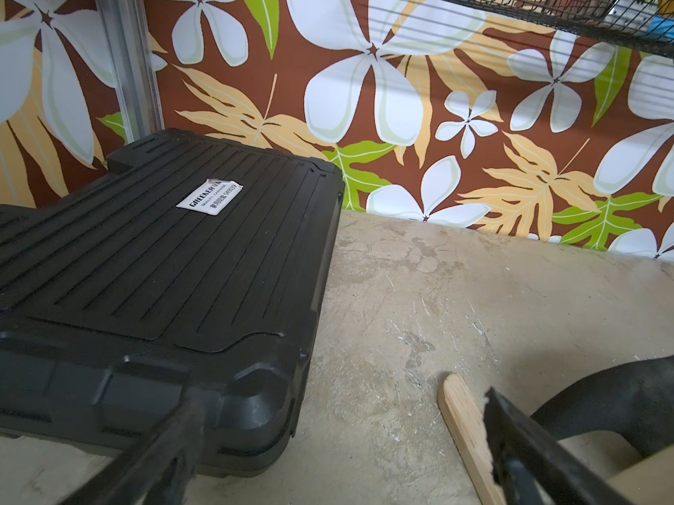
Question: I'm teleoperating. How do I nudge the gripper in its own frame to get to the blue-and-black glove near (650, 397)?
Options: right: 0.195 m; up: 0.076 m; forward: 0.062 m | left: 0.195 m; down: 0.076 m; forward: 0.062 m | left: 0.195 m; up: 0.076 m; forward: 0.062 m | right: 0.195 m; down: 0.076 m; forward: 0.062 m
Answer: right: 0.195 m; down: 0.076 m; forward: 0.062 m

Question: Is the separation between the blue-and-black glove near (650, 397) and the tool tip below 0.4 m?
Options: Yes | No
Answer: Yes

